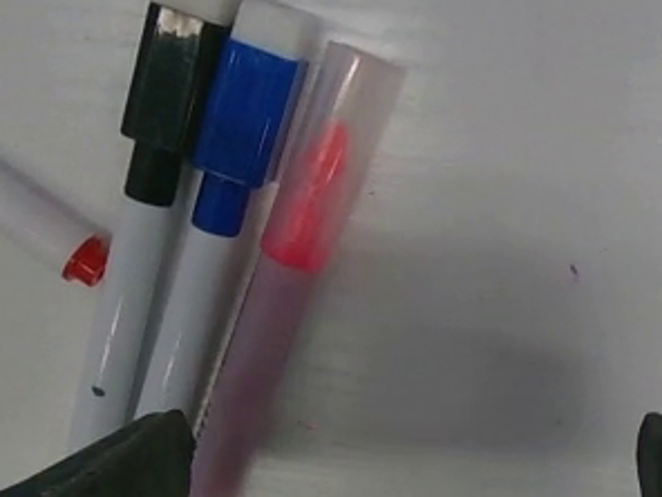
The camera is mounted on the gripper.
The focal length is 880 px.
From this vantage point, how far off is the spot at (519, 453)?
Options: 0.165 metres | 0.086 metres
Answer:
0.165 metres
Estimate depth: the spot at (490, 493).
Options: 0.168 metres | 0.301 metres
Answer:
0.168 metres
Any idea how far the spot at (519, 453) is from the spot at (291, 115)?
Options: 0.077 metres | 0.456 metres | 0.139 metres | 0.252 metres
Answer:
0.077 metres
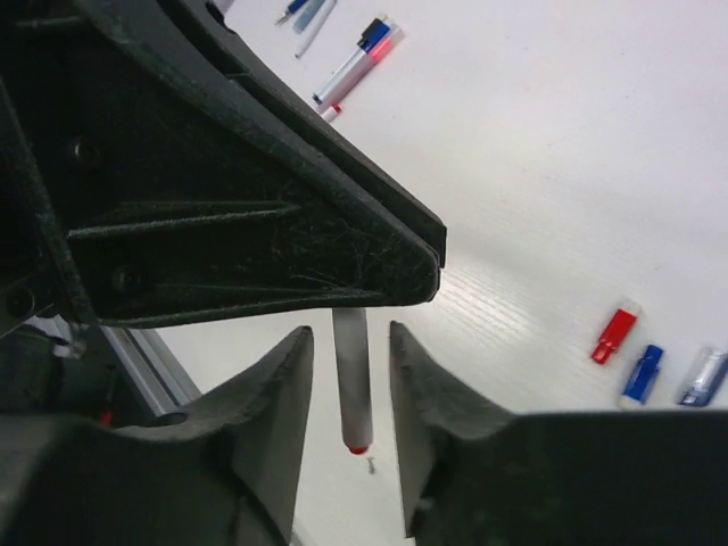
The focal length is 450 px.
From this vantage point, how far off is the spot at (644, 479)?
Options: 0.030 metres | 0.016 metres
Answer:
0.030 metres
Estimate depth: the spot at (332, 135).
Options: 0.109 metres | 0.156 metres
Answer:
0.109 metres
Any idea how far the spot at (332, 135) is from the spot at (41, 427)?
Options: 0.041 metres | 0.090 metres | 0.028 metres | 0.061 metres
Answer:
0.090 metres
